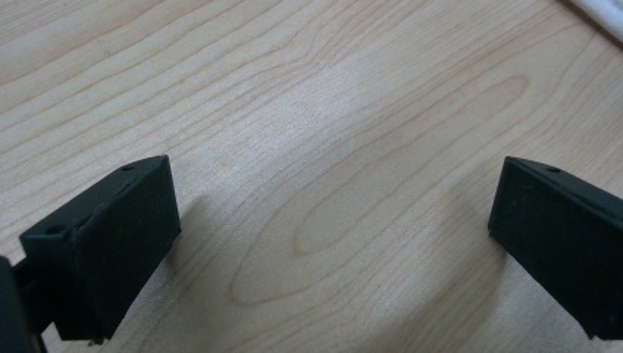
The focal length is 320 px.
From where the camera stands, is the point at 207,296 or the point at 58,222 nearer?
the point at 58,222

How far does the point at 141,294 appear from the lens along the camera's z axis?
8.9cm

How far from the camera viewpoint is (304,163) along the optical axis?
0.10 metres

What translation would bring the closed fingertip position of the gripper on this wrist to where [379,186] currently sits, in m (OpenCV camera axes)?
(0.012, 0.001, -0.010)

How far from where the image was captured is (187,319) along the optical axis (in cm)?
8.7

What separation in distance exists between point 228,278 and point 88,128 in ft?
0.23

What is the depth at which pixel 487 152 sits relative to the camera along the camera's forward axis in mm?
106

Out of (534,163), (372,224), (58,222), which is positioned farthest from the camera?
(372,224)

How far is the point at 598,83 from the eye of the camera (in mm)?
117

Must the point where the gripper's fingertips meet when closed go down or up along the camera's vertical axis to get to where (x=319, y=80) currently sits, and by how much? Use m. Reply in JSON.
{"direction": "up", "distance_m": 0.037}

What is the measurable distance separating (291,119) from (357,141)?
0.078 feet

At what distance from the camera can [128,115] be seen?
10.9 centimetres

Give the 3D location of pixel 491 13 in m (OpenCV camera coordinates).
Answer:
(0.073, -0.066, 0.129)

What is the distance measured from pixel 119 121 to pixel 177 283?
59 mm

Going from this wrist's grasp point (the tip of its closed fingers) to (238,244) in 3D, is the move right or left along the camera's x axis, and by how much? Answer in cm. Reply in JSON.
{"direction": "left", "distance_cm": 3.1}

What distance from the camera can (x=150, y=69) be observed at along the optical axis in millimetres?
116

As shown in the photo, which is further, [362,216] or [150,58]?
[150,58]

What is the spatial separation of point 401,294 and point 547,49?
0.11 m

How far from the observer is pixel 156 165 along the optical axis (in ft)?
0.25

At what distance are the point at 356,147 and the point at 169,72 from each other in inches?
2.88

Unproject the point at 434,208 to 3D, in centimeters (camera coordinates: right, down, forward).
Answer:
(3.8, 1.0, 9.9)

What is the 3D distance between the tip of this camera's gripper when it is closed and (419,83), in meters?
0.05

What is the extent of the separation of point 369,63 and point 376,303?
0.08m

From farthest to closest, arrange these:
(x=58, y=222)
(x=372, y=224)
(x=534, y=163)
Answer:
(x=372, y=224)
(x=534, y=163)
(x=58, y=222)

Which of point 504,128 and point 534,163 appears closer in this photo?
point 534,163

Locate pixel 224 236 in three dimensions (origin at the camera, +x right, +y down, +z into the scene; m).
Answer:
(-0.026, 0.018, 0.096)

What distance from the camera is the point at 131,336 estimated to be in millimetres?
85
